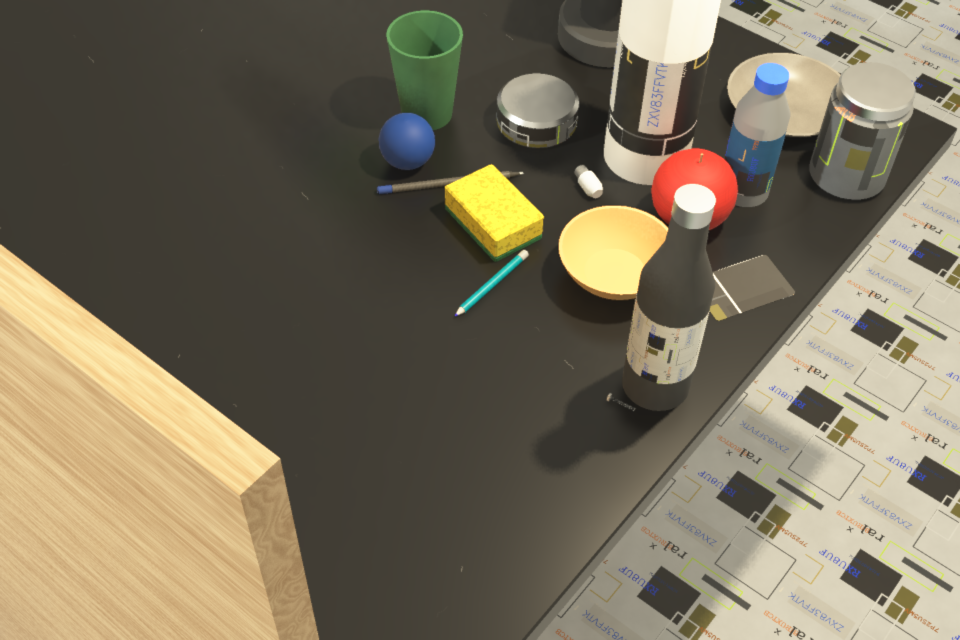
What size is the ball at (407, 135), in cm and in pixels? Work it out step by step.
True size ≈ 5.5 cm
Edges: (407, 113), (407, 169)
Apparent size = 169 − 113 = 56 px
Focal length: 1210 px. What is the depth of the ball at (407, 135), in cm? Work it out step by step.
Distance from the camera = focal length × true size ÷ apparent size = 1210 × 5.5 ÷ 56 = 118.8 cm
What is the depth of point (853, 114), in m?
1.143
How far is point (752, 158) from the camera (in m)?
1.160
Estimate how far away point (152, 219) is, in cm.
119.0
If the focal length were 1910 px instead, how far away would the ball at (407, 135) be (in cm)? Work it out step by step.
Distance from the camera = focal length × true size ÷ apparent size = 1910 × 5.5 ÷ 56 = 187.6 cm
